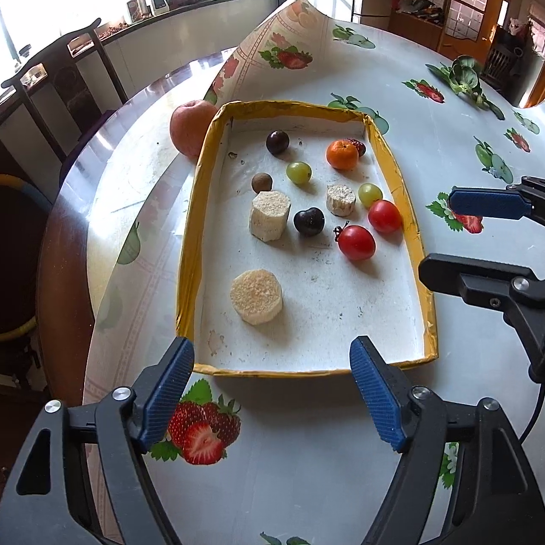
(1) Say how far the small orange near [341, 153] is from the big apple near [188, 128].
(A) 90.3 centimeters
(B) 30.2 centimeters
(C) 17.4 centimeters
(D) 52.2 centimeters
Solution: C
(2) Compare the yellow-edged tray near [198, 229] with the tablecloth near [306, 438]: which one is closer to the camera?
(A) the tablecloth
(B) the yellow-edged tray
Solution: A
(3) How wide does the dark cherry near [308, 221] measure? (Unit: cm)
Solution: 2.8 centimeters
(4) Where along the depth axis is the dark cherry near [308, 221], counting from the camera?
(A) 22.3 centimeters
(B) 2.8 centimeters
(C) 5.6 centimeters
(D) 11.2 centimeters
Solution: A
